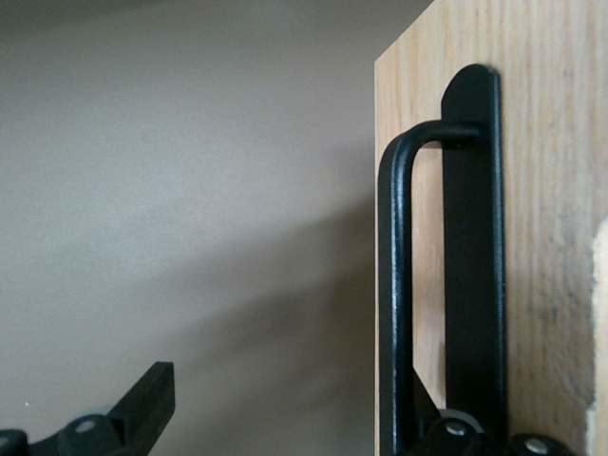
farther object (the black bar handle at (394, 294) | the point at (122, 284)): The point at (122, 284)
line length the point at (562, 194) to the black bar handle at (394, 294): 55mm
distance from camera to the point at (524, 114): 116mm
true distance the point at (538, 31) to the point at (347, 120): 279mm
viewer distance to the point at (538, 31): 112mm
camera-to-point at (260, 47) distance: 362mm
less depth (the point at (562, 194) vs the point at (276, 118)): The point at (562, 194)
